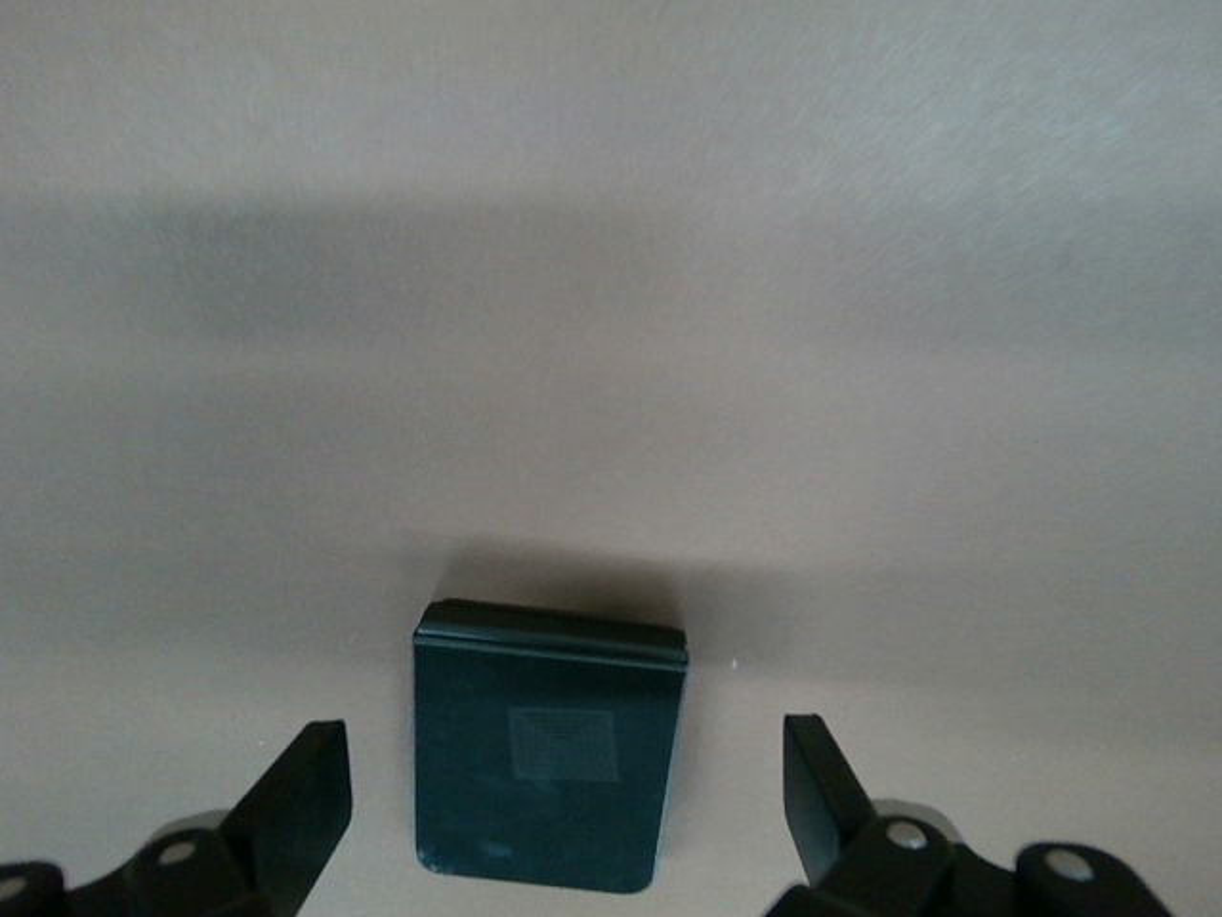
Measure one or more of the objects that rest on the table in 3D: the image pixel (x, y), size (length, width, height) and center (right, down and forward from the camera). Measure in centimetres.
dark teal box: [545, 742], [8.2, 6.8, 1.7], [-1.8, 8.0, 20.3] cm

